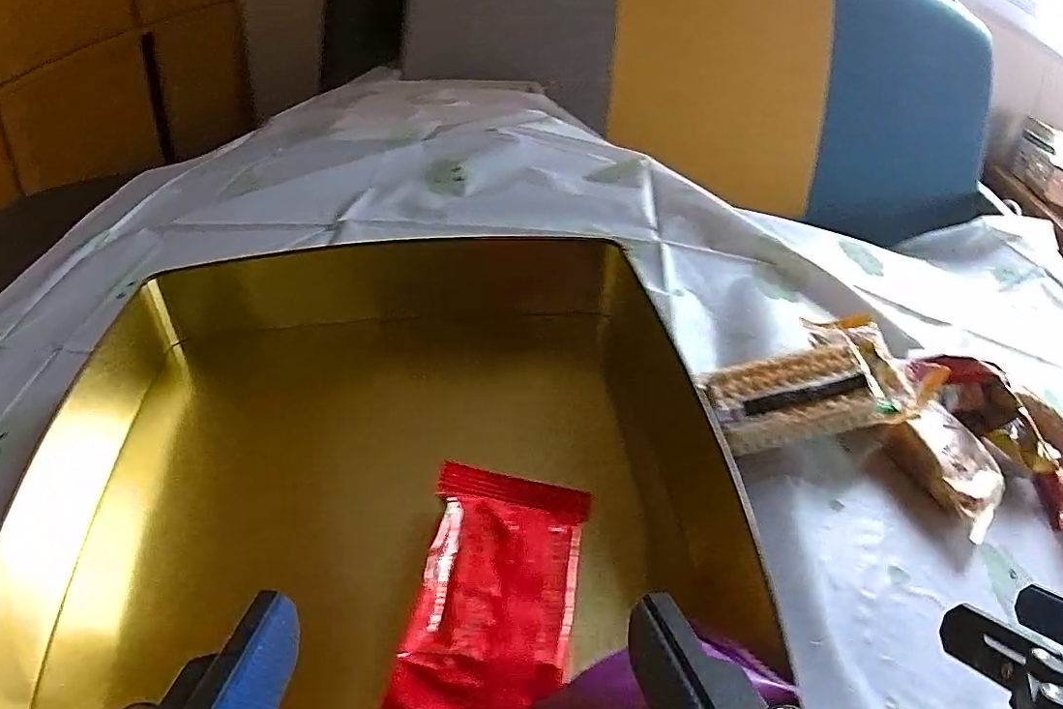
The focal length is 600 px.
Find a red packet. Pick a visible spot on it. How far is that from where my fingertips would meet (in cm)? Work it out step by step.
Where the fingertips would meet: at (458, 596), depth: about 13.1 cm
Red packet: at (494, 619), depth: about 19.0 cm
Ahead = object depth - fingertip depth = 19.0 - 13.1 = 5.9 cm
Right of the fingertips: about 1.2 cm
Down from the fingertips: about 2.4 cm
Distance = sqrt(ahead^2 + right^2 + down^2) = sqrt(5.9^2 + 1.2^2 + 2.4^2) = 6.5 cm
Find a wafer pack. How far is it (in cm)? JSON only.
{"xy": [796, 397], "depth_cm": 26.1}
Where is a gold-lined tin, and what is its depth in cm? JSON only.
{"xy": [369, 289], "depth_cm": 32.7}
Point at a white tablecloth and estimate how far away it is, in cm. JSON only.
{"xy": [900, 590], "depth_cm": 20.7}
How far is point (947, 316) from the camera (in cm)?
37.6
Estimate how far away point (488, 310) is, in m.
0.34
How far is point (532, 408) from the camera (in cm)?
29.0
